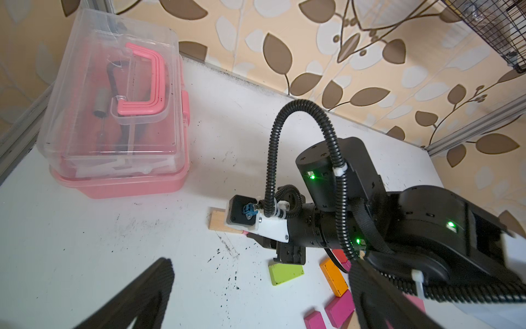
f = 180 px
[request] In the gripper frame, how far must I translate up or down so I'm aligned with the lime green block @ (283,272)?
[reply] down: 21.6 cm
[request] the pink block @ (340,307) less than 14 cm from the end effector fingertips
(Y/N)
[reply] N
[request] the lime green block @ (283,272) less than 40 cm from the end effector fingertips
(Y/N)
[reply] Y
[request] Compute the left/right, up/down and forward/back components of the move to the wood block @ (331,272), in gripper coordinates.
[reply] right: 13.5 cm, down: 24.8 cm, forward: 16.6 cm
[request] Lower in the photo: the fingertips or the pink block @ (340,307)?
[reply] the pink block @ (340,307)
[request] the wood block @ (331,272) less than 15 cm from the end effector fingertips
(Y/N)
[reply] N
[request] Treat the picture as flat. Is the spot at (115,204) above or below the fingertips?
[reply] above
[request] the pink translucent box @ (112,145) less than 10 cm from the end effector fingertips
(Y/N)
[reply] N
